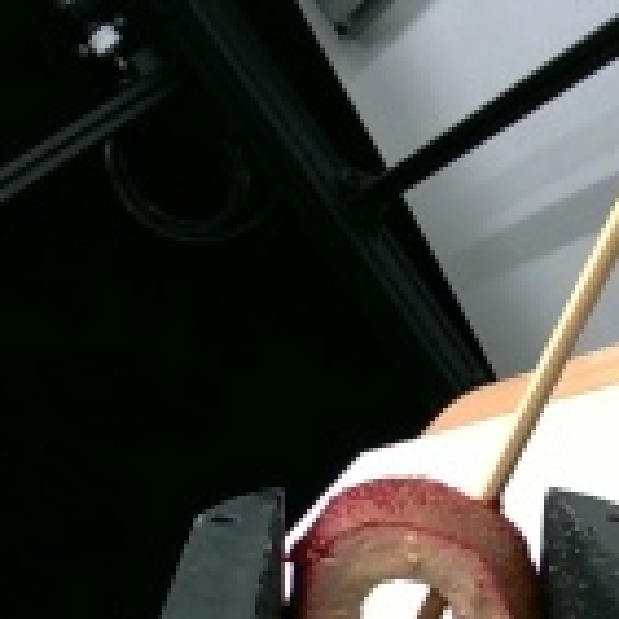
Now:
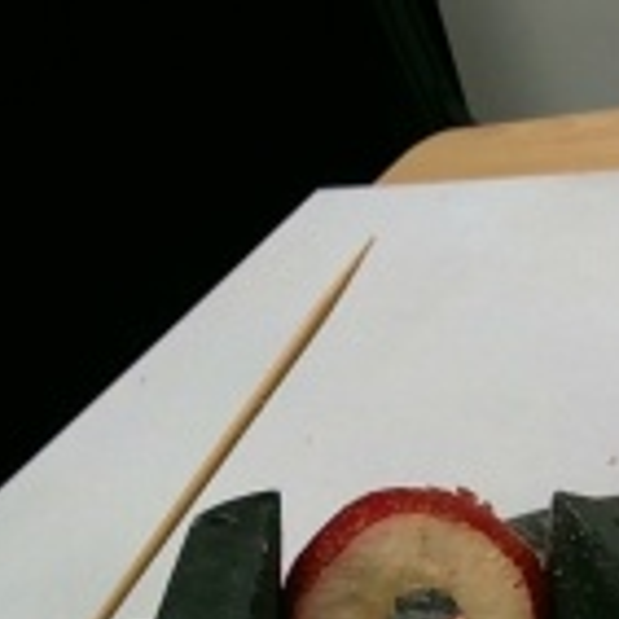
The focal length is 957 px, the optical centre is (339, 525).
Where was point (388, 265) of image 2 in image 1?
hidden
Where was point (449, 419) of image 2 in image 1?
hidden
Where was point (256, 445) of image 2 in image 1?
out of view
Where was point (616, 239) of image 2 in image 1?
out of view
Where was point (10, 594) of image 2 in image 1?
out of view
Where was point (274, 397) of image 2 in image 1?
out of view
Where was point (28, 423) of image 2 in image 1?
out of view
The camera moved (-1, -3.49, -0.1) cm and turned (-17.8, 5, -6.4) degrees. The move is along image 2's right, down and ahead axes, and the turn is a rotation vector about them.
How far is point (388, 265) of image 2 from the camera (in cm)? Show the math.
Match in image 1: hidden, so can't triangulate
Estimated depth ≈ 49.9 cm
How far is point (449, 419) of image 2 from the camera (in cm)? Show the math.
Match in image 1: hidden, so can't triangulate
Estimated depth ≈ 36.9 cm
